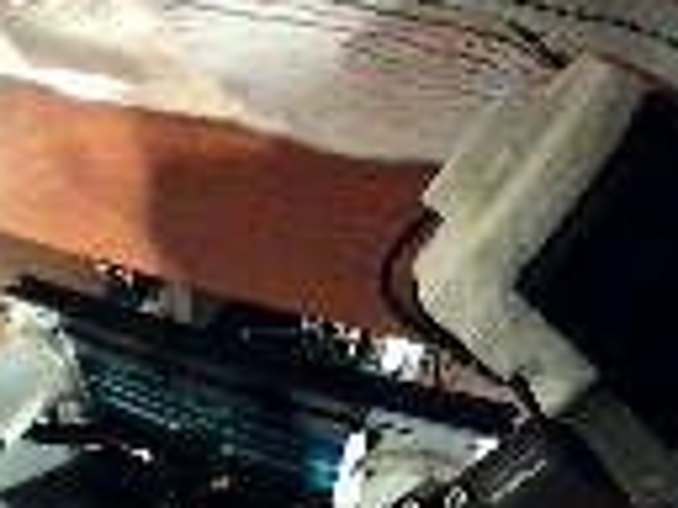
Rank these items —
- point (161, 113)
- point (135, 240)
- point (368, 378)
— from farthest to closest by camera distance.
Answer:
point (368, 378) > point (135, 240) > point (161, 113)

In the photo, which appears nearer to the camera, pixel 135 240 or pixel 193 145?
pixel 193 145

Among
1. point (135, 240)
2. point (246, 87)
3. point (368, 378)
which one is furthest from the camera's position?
point (368, 378)

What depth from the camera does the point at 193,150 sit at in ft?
0.655

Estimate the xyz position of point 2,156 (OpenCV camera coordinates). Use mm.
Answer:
(-251, -79, 234)

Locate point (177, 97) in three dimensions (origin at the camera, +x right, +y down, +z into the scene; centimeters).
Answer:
(-7.5, -7.6, 17.4)

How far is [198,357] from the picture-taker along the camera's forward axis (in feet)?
1.145

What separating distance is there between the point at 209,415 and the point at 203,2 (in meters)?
0.368

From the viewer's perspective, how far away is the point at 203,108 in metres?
0.177

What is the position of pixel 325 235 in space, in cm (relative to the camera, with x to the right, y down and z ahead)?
(-0.6, -0.9, 20.3)

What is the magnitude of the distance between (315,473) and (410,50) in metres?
0.384

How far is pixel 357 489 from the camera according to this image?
0.349 meters

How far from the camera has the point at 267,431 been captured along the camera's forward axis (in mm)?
365

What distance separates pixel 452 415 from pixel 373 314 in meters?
0.161

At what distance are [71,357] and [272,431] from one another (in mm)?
253

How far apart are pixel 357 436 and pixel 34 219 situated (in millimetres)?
321

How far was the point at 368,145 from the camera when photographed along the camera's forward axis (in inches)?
6.90

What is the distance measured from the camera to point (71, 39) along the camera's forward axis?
16.6cm

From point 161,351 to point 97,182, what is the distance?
0.197m

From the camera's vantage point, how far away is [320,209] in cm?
19.8

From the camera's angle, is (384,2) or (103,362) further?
(103,362)

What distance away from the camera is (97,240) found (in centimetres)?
24.3

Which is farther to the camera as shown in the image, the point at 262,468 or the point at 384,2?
the point at 262,468
